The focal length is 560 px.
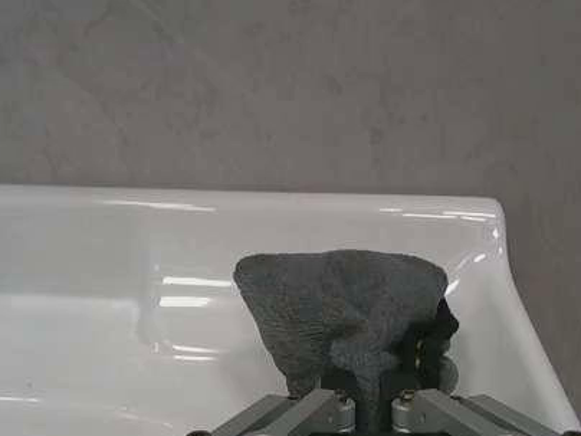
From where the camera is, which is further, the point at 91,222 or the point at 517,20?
the point at 91,222

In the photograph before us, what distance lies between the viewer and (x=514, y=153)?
32.8 cm

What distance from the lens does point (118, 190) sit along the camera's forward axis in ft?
1.166

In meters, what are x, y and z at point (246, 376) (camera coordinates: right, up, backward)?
(-0.023, -0.083, -0.291)

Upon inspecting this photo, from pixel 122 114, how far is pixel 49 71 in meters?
0.046

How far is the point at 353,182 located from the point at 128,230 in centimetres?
13.9

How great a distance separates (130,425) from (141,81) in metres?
0.189

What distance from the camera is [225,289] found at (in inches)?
13.07

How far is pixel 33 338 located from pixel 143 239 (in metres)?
0.084

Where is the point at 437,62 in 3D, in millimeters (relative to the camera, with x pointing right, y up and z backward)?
(82, 87, -312)

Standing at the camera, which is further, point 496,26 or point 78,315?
point 78,315

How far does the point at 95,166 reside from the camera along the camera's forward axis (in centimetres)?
35.7

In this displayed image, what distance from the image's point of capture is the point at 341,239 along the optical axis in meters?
0.334

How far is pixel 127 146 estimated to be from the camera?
350mm

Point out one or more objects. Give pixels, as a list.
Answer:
- towel (342, 301)

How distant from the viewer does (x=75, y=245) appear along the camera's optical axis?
1.156 feet

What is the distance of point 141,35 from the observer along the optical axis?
0.323m

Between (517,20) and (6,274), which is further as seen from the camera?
(6,274)
